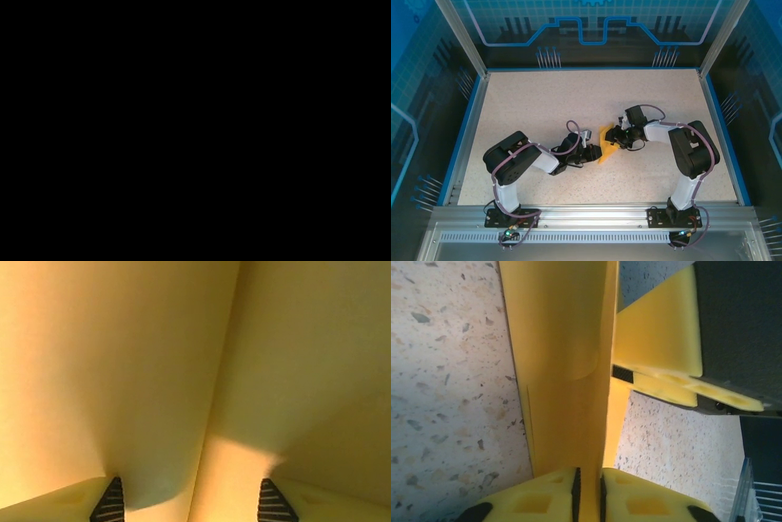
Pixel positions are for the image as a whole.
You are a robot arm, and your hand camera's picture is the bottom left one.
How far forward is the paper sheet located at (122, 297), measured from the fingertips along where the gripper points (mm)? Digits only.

19

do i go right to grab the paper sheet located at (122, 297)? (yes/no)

No.

